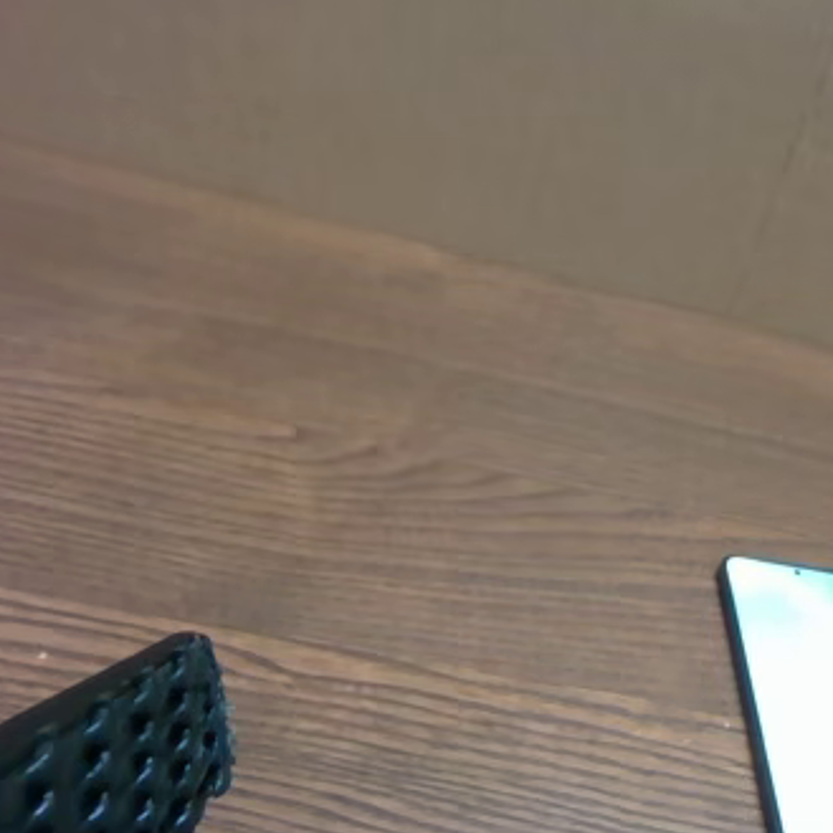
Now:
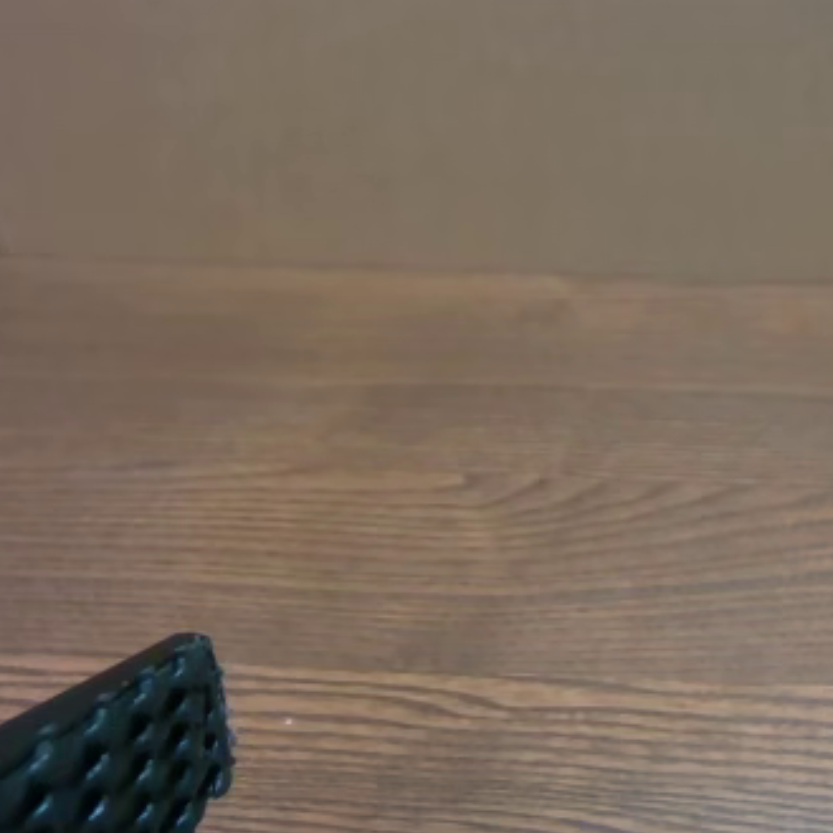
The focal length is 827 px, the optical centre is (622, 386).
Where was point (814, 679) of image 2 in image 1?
[606, 686]
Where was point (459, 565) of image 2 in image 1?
[270, 520]
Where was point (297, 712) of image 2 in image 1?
[54, 647]
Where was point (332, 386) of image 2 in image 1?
[169, 309]
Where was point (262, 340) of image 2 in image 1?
[98, 245]
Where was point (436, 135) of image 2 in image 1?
[336, 75]
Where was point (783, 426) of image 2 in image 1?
[626, 439]
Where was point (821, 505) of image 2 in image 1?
[647, 520]
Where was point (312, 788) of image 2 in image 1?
hidden
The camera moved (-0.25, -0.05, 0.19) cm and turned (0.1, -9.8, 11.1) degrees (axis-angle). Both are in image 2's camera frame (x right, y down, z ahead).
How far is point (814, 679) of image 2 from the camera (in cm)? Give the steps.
Same point in image 1: (606, 686)
Lens distortion: small
Without the rotation = (606, 686) rotated by (-0.1, 9.8, -11.1) degrees = (807, 676)
Parallax in x = 807 - 814 = -7 px, too small to triangulate
Depth by eye ~ 30.3 cm
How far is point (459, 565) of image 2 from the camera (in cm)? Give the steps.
Same point in image 1: (270, 520)
Lens distortion: small
Without the rotation = (270, 520) rotated by (-0.1, 9.8, -11.1) degrees = (456, 563)
Parallax in x = 456 - 459 = -3 px, too small to triangulate
Depth by eye ~ 35.1 cm
